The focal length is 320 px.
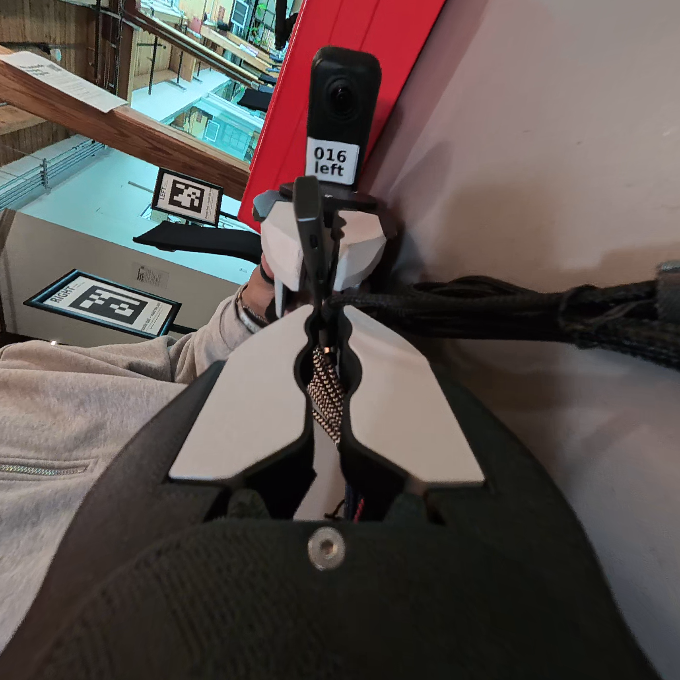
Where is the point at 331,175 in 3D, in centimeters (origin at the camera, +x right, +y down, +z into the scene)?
(-0.7, -12.9, 24.2)

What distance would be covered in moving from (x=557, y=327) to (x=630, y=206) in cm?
4.6

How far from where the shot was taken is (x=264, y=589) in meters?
0.047

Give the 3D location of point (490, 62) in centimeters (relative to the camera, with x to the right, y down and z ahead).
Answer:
(8.8, -16.4, 18.4)

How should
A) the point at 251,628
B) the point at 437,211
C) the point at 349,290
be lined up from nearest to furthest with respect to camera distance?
the point at 251,628, the point at 349,290, the point at 437,211

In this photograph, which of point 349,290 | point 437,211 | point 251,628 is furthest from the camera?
point 437,211

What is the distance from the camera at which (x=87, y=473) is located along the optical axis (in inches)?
11.56

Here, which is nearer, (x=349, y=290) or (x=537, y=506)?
(x=537, y=506)

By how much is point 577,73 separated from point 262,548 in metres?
0.196

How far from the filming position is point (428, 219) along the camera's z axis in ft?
0.653

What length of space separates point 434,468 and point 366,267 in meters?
0.104

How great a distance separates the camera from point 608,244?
0.104 meters

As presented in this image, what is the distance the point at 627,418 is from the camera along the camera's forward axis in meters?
0.090

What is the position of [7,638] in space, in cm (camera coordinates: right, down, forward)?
(-21.2, 18.9, 20.5)

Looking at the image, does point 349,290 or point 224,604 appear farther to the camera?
point 349,290

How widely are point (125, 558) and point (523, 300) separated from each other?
0.373 ft

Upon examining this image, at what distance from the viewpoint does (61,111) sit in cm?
141.5

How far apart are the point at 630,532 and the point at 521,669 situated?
65 millimetres

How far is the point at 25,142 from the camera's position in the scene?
379.4cm

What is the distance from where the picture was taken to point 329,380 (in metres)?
0.137

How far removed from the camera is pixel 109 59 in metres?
4.537

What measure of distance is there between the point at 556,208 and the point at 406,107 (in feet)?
0.709
